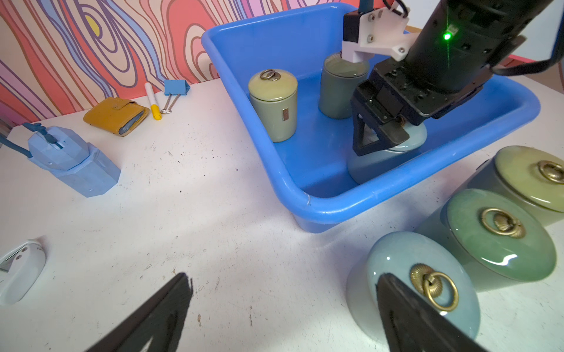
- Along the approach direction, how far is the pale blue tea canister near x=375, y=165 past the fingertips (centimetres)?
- 16.1 cm
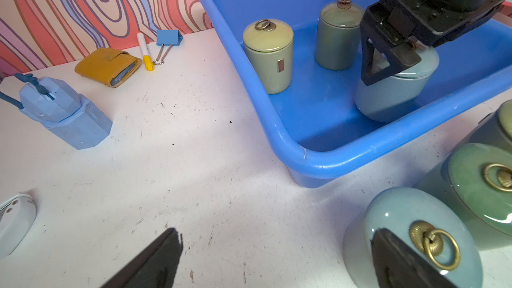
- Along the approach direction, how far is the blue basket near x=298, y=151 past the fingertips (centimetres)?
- 6.4 cm
